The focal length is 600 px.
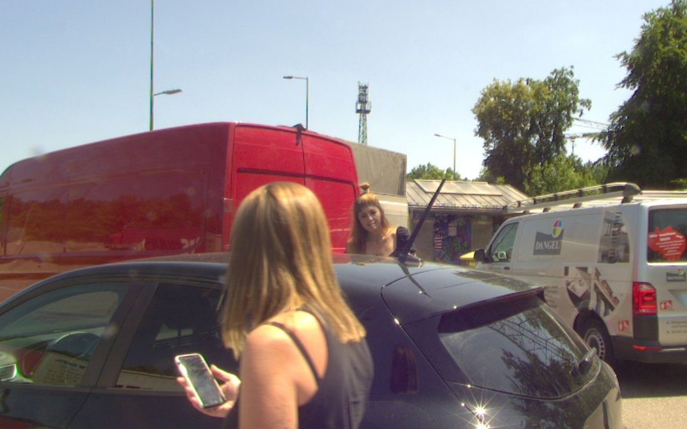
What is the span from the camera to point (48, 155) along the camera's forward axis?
23.9 ft

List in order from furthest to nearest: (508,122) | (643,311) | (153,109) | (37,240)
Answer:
(508,122) → (153,109) → (37,240) → (643,311)

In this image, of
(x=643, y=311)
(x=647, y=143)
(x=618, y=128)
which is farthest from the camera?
(x=618, y=128)

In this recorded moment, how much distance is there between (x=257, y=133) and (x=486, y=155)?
60675 millimetres

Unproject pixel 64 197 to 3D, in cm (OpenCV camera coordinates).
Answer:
(-294, -16, 683)

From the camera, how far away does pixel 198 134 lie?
538 cm

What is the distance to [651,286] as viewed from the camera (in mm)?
5611

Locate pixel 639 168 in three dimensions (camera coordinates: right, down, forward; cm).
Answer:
(2463, -372, 4802)

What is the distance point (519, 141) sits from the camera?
61.9 metres

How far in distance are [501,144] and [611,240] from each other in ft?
197

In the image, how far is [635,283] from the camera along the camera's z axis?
230 inches

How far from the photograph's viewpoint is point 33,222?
730cm

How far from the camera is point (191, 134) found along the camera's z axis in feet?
17.9

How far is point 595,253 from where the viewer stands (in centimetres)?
660

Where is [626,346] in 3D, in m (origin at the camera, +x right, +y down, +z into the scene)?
(2.93, 1.32, 5.93)

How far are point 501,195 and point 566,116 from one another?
117 ft

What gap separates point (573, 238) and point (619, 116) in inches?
1929

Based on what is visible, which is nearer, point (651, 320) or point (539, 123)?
point (651, 320)

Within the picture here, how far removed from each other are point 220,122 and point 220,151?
252 mm

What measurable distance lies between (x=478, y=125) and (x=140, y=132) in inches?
2417

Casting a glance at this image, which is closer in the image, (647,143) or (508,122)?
(647,143)

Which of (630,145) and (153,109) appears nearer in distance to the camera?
(153,109)

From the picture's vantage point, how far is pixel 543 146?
59.7 metres
